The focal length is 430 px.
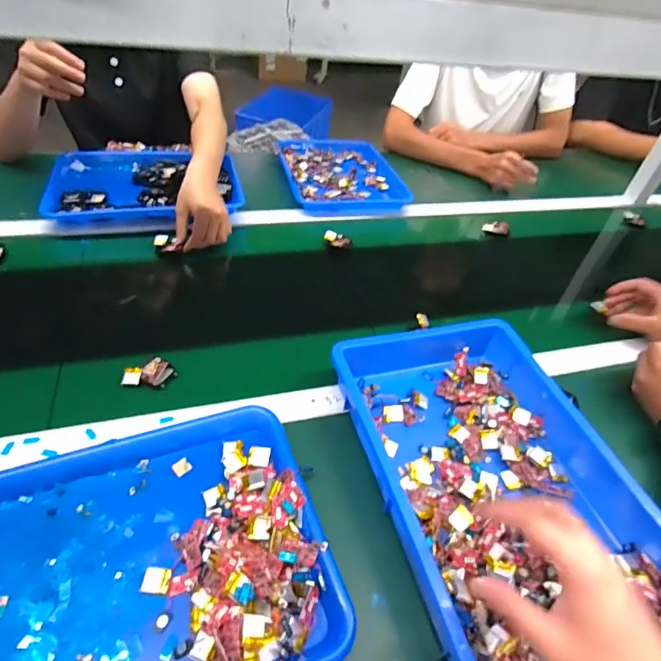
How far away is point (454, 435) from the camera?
505 mm

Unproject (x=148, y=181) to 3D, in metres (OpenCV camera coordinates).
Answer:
(-0.342, -0.279, 0.814)

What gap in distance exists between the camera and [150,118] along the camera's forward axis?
938 millimetres

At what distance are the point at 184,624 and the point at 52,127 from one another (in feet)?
3.44

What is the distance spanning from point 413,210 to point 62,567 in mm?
783

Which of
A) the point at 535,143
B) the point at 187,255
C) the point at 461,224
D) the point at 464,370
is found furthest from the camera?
the point at 461,224

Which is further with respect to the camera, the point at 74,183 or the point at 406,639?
the point at 74,183

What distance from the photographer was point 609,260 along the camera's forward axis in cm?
114.1

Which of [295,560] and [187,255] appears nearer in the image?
[295,560]

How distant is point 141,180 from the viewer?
0.81 metres

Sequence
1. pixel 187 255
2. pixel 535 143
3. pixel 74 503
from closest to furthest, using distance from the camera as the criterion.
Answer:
1. pixel 74 503
2. pixel 187 255
3. pixel 535 143

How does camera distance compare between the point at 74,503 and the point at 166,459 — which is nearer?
the point at 74,503

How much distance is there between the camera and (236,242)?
0.78 meters

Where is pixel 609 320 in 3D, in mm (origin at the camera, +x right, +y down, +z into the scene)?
(424, -15, 660)

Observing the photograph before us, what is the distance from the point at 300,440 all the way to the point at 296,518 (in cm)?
10.7

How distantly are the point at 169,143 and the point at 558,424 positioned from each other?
3.051ft

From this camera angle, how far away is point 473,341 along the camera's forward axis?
591 mm

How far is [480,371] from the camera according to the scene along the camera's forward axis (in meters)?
0.57

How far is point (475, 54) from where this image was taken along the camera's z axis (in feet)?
1.04

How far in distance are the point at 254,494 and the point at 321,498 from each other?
77mm

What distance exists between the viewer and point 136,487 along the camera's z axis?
428mm

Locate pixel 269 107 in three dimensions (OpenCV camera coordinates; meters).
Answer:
(-0.330, -1.208, 2.348)

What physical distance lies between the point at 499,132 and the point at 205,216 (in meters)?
0.83
